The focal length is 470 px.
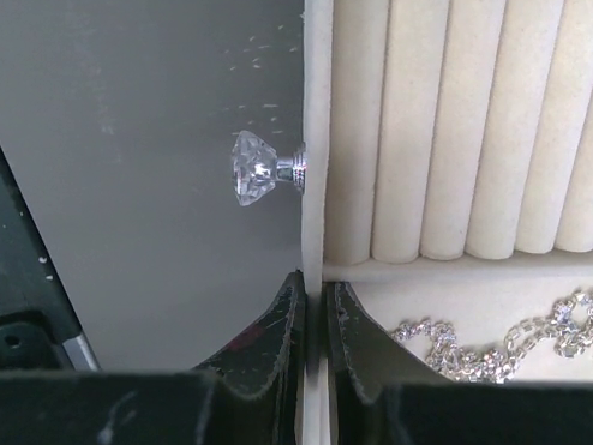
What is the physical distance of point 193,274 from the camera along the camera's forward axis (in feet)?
0.824

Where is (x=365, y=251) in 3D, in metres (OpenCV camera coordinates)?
(0.021, 0.009, 0.144)

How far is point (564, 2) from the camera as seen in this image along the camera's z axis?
0.119 metres

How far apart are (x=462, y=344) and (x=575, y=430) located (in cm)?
14.7

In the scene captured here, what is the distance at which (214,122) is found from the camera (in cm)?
21.5

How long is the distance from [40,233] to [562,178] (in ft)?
0.717

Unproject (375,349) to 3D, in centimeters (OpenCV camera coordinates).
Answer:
(1.5, 2.4, 8.7)

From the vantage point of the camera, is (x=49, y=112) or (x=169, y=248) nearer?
(x=49, y=112)

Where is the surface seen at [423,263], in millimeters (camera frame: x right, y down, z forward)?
(40, 13, 145)

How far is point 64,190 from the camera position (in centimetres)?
21.8

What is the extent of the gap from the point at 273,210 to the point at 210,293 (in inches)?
2.31

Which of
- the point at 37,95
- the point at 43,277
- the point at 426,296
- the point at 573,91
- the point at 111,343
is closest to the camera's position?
the point at 573,91

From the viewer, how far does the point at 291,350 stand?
0.089m

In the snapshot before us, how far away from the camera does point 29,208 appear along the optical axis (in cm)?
21.9

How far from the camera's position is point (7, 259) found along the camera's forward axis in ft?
0.748

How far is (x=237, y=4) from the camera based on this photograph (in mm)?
193

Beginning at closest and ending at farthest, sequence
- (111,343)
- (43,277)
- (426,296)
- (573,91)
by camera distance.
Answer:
(573,91)
(426,296)
(43,277)
(111,343)

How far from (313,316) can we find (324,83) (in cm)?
5.5

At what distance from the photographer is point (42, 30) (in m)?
0.186

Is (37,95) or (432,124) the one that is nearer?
(432,124)

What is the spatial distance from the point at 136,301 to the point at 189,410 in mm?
235

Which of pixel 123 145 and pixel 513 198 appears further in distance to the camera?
pixel 123 145

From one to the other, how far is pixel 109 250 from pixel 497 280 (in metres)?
0.179
